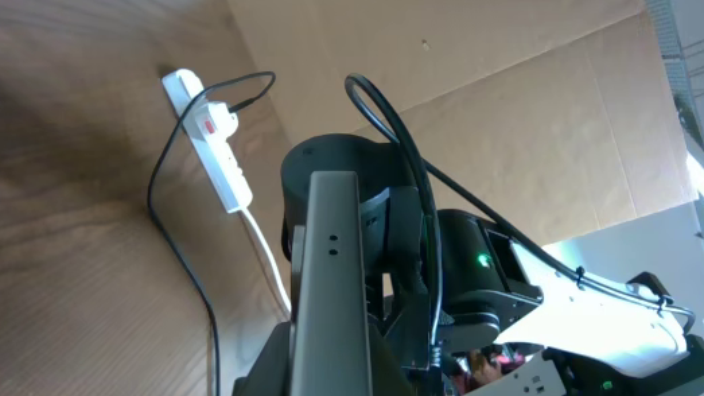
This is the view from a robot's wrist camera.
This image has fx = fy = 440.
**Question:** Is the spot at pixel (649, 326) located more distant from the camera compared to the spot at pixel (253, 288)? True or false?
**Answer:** false

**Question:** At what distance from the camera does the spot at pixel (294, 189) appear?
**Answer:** approx. 209 mm

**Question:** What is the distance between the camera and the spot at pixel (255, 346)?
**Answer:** approx. 560 mm

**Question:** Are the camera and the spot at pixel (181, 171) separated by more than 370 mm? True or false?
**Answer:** true

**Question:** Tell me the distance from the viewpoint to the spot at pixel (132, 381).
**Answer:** approx. 359 mm

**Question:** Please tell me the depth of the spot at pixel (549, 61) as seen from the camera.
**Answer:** approx. 872 mm

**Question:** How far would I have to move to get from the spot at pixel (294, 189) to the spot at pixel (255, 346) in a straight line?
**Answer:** approx. 414 mm

